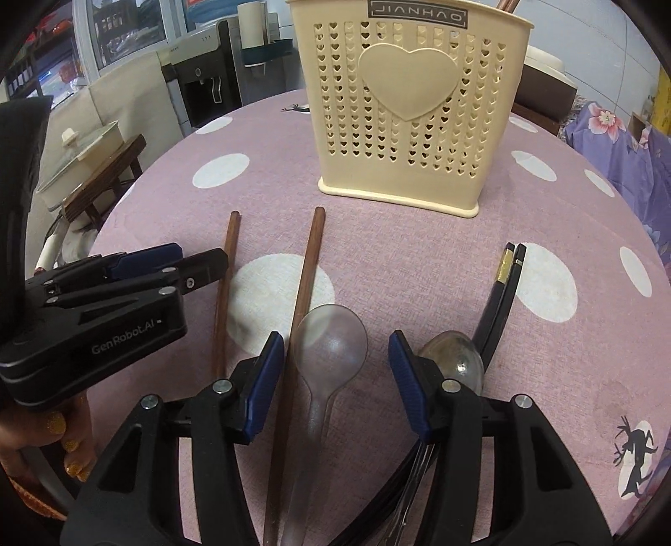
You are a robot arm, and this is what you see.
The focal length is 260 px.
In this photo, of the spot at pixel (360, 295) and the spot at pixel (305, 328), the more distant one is the spot at pixel (360, 295).
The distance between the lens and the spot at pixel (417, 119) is 13 centimeters.
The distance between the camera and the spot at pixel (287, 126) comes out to 31 centimeters.
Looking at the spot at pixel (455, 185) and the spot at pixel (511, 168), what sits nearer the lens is the spot at pixel (455, 185).
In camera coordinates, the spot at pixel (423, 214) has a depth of 18 centimeters.
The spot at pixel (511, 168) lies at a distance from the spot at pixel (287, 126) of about 29 centimeters.
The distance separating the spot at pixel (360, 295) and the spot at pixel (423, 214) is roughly 8 centimeters.
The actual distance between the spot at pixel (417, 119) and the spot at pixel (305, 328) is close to 14 centimeters.
